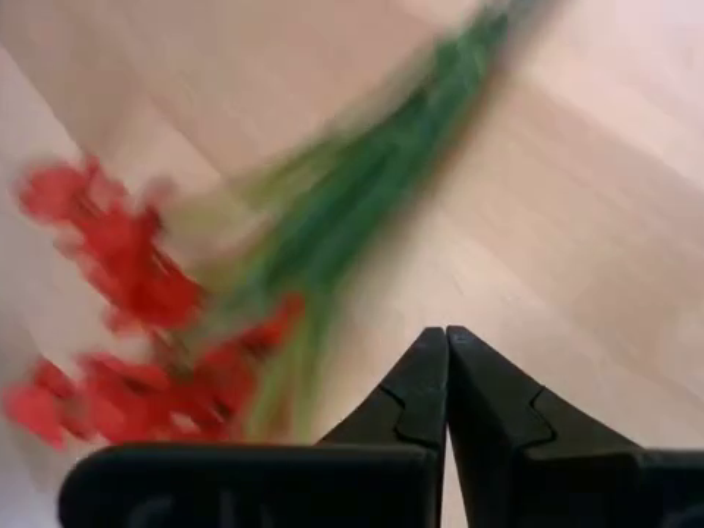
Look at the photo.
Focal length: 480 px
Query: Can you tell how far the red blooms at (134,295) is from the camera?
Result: approximately 186 mm
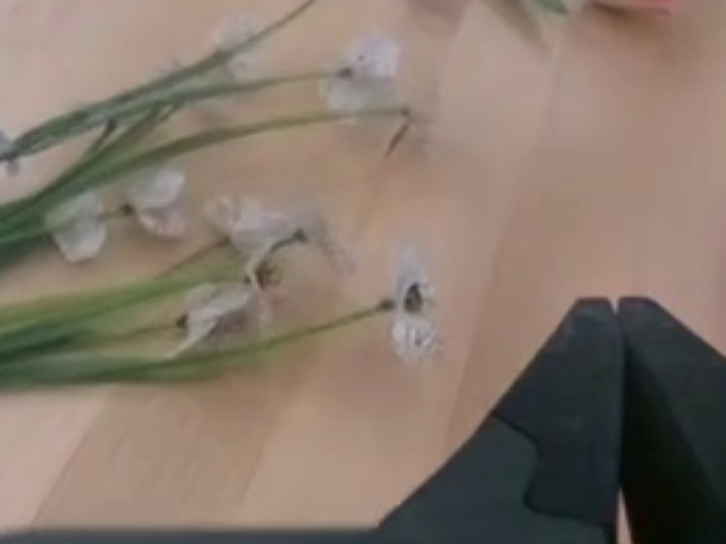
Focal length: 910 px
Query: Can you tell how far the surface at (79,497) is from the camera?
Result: approximately 257 mm
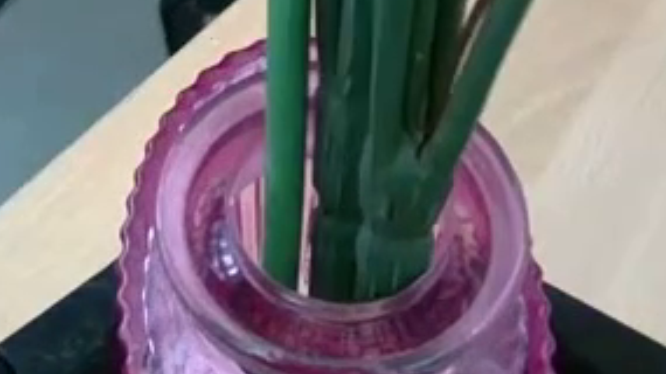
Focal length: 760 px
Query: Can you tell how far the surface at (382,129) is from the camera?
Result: approximately 66 mm
